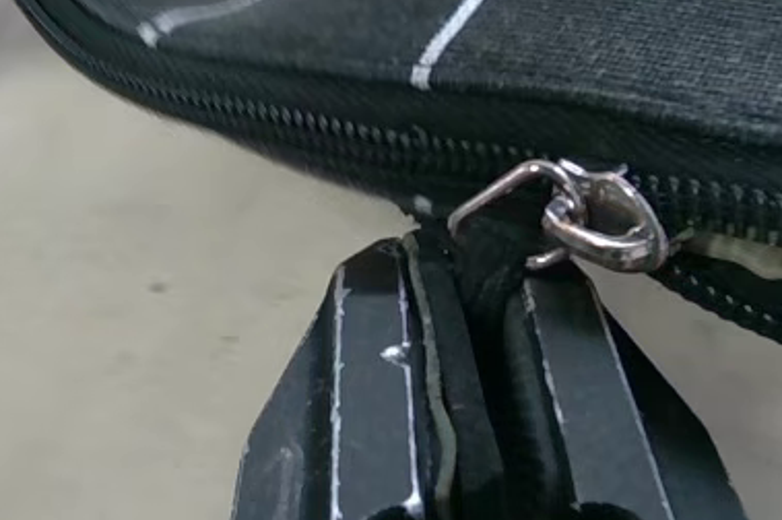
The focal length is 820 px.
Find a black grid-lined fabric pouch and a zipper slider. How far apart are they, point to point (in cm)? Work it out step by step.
Black grid-lined fabric pouch: at (750, 7), depth ≈ 8.1 cm
Zipper slider: at (630, 244), depth ≈ 7.5 cm
Offset across the image ≈ 2.7 cm
Depth offset = 8.1 - 7.5 = 0.6 cm
Straight-line distance = √(offset across the image² + depth offset²) = √(2.7² + 0.6²) = 2.8 cm
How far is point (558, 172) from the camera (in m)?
0.08
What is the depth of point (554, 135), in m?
0.08
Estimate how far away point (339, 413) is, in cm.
6.3
